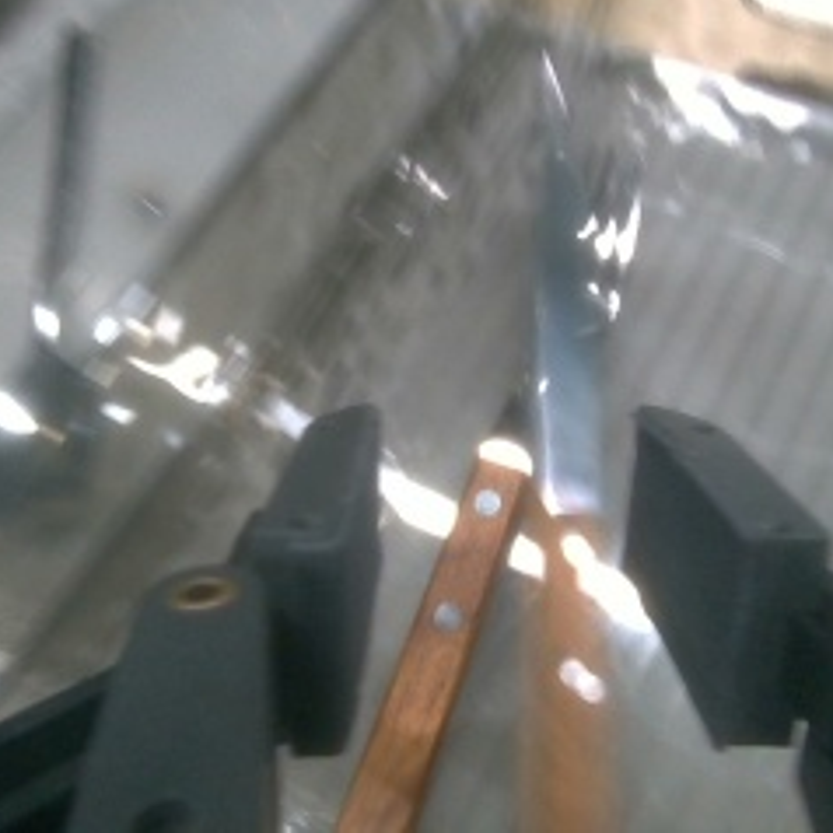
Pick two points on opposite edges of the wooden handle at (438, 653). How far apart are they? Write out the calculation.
Actual size ≈ 1.5 cm
Edge pixels: (408, 643), (467, 664)
Size in pixels = sqrt((467 - 408)^2 + (664 - 643)^2) = 63 px
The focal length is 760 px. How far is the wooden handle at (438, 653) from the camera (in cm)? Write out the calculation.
Distance = focal length * actual size / size in pixels = 760 * 1.5 / 63 = 18.1 cm
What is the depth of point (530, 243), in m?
0.232
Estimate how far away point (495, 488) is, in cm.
20.1
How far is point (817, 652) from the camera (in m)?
0.068
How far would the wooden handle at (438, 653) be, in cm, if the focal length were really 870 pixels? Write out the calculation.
Distance = focal length * actual size / size in pixels = 870 * 1.5 / 63 = 20.7 cm
